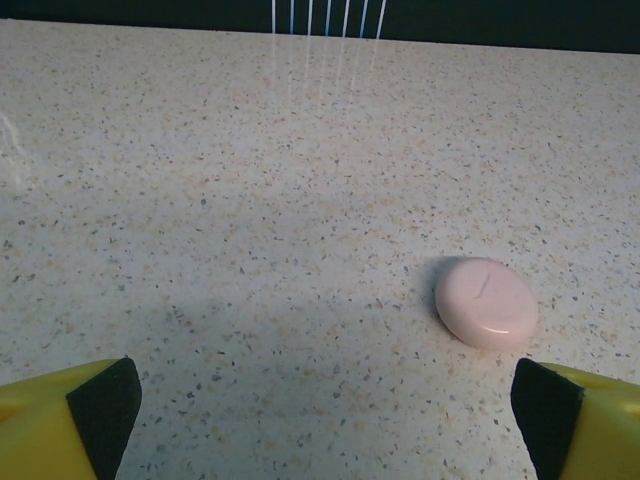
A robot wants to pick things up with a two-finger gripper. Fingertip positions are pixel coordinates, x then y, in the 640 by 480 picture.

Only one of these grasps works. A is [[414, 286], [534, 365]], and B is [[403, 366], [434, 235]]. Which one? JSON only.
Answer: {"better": "A", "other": "slips"}

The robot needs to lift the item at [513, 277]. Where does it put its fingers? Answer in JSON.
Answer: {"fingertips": [[422, 267], [545, 358]]}

